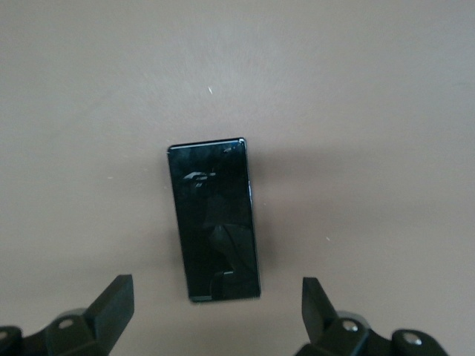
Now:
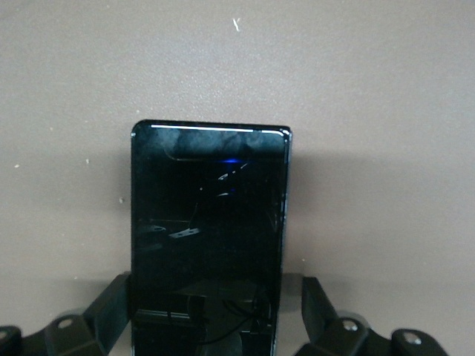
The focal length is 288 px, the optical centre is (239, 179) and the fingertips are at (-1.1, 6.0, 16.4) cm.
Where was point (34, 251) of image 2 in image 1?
[123, 221]
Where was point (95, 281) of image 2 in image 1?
[157, 233]
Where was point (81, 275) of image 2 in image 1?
[149, 230]
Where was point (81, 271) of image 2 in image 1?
[149, 228]
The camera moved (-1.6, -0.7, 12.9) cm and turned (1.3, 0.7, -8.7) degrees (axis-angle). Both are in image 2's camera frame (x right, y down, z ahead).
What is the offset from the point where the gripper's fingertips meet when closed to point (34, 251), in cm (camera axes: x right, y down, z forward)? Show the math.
Same point in image 1: (123, 221)
Lens distortion: small
With the camera's turn undone = (123, 221) rotated by (-1.3, -0.7, 8.7) degrees = (113, 209)
Parallax in x = 113 - 34 = 79 px
Pixels from centre = 113 - 239 = -126 px
Depth = (focal length · move right - pixels from centre · move ahead) / parallax = (288 · (-1.6) - (-126) · 12.9) / 79 = (-460.8 - (-1625.4)) / 79 = 1164.6 / 79 = 14.7 cm
Right of the camera ≈ -10.6 cm
Down from the camera ≈ 3.8 cm
Offset = (right, down, depth) - fingertips = (-10.6, 3.8, 14.7) - (-1.1, 6.0, 16.4) = (-9.5, -2.2, -1.7) cm
If I closed now, would that point be between the fingertips? no
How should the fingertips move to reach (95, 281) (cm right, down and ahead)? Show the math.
Same point in image 1: (157, 233)
Lens distortion: small
With the camera's turn undone = (157, 233) rotated by (-1.3, -0.7, 8.7) degrees = (145, 227)
Parallax in y = 227 - 281 = -54 px
Pixels from centre = 227 - 179 = 48 px
Depth = (focal length · move down - pixels from centre · move ahead) / parallax = (288 · (-0.7) - 48 · 12.9) / (-54) = (-201.6 - 619.2) / (-54) = -820.8 / (-54) = 15.2 cm
Right of the camera ≈ -7.7 cm
Down from the camera ≈ 5.5 cm
Offset = (right, down, depth) - fingertips = (-7.7, 5.5, 15.2) - (-1.1, 6.0, 16.4) = (-6.6, -0.5, -1.2) cm
If I closed now, would that point be between the fingertips? no
